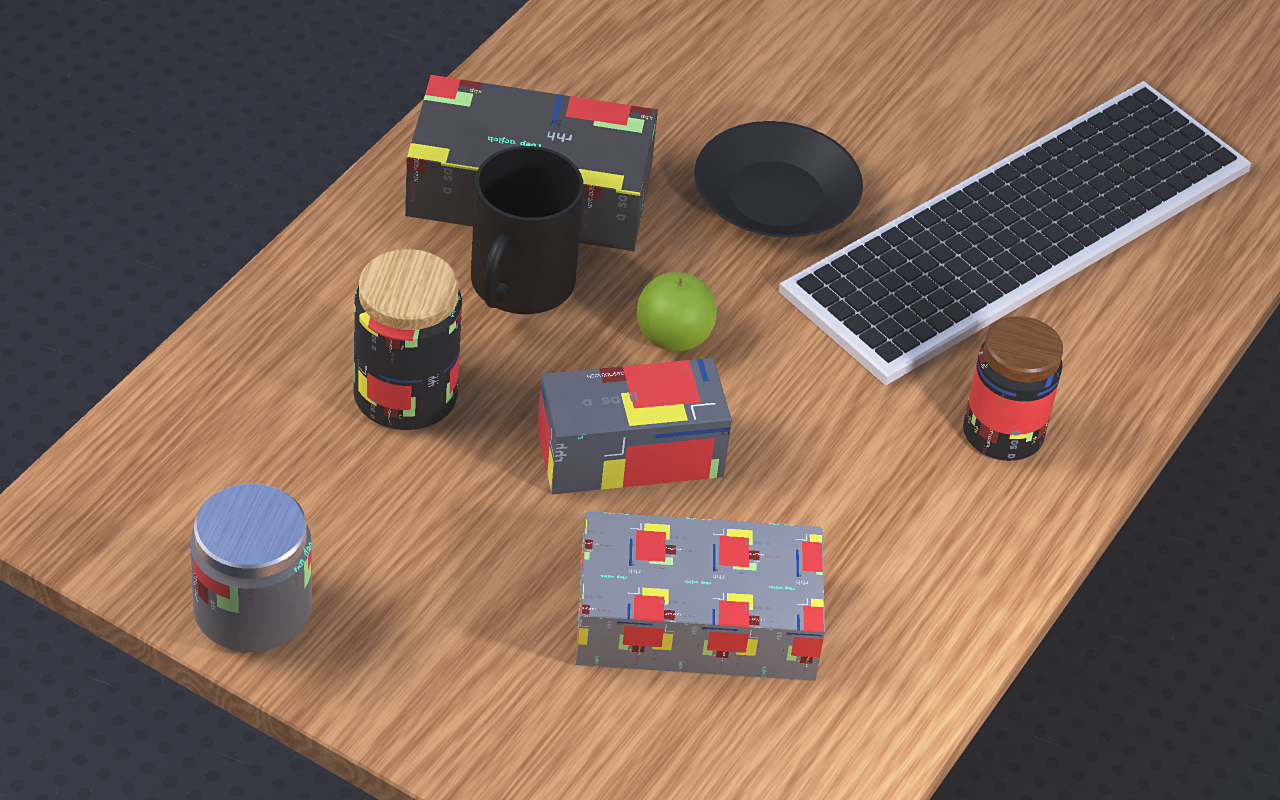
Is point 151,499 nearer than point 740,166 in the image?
Yes

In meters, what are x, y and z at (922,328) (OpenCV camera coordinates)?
(0.229, -0.058, 2.504)

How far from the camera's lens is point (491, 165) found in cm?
247.8

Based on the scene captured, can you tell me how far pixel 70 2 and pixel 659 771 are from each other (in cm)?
179.1

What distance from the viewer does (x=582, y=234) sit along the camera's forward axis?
255.7 cm

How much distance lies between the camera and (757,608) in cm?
223.9

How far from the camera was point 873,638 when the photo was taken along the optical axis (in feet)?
7.559

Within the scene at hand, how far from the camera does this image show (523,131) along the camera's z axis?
8.379 feet

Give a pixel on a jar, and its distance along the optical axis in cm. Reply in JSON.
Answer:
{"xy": [251, 568], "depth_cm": 218.0}

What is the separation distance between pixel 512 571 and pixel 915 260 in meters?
0.469

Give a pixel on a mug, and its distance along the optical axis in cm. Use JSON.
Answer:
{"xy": [526, 229], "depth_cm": 243.5}

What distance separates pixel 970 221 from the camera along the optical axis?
2594 millimetres

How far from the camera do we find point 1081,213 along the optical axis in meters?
2.611

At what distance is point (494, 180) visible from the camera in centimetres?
249.4

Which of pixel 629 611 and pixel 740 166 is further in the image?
pixel 740 166

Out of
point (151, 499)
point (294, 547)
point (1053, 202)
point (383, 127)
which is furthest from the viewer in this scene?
point (383, 127)

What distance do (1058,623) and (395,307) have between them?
3.509 ft

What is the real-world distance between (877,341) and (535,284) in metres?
0.279

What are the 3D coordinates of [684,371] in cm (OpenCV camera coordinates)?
(3.4, -2.2, 238.2)
